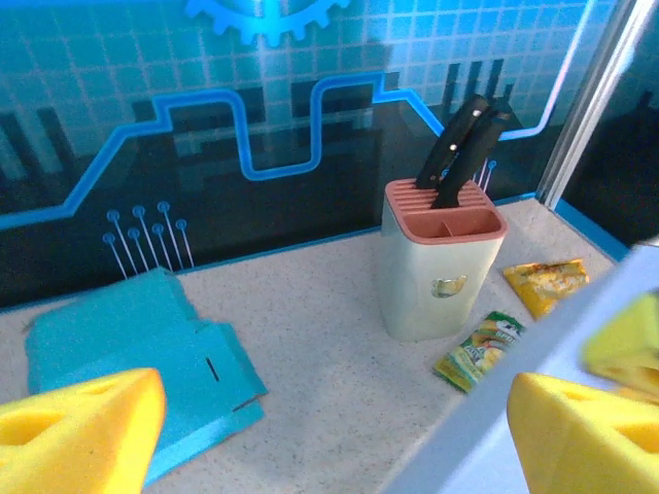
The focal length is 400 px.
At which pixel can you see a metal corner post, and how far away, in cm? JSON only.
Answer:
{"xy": [589, 113], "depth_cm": 76.6}

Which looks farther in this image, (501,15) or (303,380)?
(501,15)

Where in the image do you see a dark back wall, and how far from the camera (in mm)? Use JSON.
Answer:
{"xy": [154, 62], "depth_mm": 502}

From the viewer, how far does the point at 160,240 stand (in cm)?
66.4

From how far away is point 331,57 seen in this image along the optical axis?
0.572m

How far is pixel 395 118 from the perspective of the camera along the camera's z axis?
0.674 metres

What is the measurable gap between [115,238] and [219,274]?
17.2cm

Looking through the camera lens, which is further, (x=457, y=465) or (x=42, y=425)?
(x=457, y=465)

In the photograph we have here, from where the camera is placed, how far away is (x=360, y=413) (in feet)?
1.684

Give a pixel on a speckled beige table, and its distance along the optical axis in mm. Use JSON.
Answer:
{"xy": [309, 309], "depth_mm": 638}

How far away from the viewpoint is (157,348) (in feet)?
1.801

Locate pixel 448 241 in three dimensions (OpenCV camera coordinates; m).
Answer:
(0.137, -0.006, 0.462)

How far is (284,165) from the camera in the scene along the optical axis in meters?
0.657

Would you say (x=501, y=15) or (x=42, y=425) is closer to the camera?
(x=42, y=425)

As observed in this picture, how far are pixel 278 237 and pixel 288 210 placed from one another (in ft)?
0.199

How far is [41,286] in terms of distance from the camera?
64.1 centimetres

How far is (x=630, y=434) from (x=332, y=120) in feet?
2.019

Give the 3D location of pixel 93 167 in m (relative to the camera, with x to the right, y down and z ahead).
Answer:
(-0.330, -0.111, 0.555)

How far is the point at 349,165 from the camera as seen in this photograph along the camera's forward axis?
0.700 meters

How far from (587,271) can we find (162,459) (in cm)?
73.1
